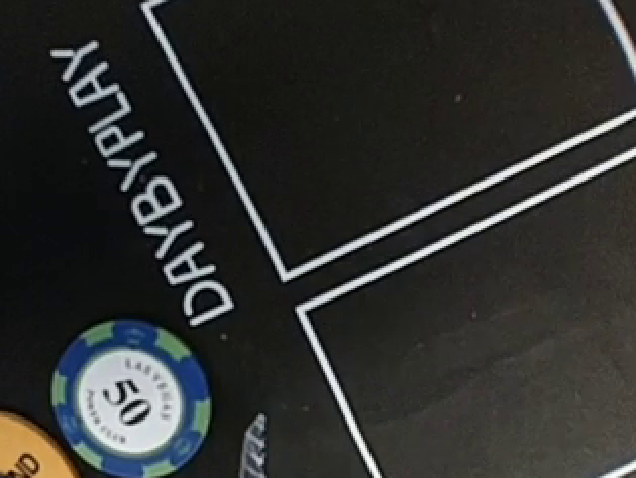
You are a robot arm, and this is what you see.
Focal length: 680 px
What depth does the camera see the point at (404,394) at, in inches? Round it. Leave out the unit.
6
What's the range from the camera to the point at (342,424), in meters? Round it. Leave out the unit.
0.15
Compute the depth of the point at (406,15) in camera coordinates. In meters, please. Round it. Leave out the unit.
0.14
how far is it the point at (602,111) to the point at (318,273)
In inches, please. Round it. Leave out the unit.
3
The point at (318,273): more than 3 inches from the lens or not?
yes
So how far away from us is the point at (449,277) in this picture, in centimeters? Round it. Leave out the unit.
15
